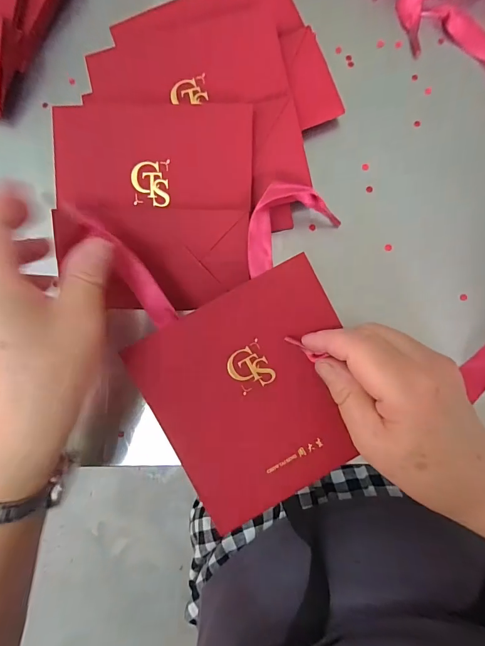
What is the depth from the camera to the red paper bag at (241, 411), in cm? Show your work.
Opposite edges: (209, 303), (311, 485)
Physical span across the line of sight ≈ 14.0 cm
Span in the image = √((311 − 209)² + (485 − 303)²) = 209 px
Focal length ≈ 360 px
Distance from the camera = focal length × physical span / span in the image = 360 × 14.0 / 209 = 24.1 cm
